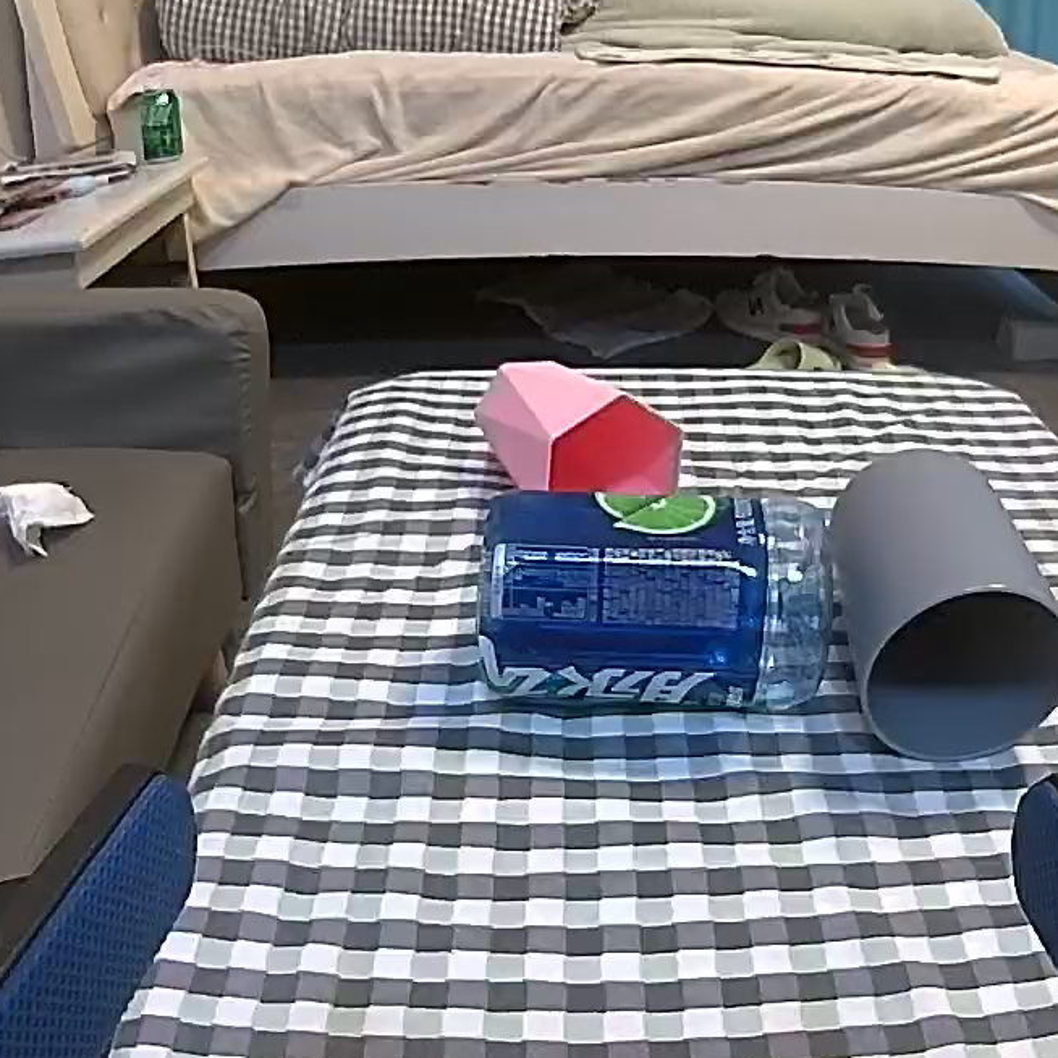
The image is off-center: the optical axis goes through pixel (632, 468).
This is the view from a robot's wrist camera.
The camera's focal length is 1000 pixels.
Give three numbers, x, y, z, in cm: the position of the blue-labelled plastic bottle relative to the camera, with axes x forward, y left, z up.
30.0, -2.9, -3.0
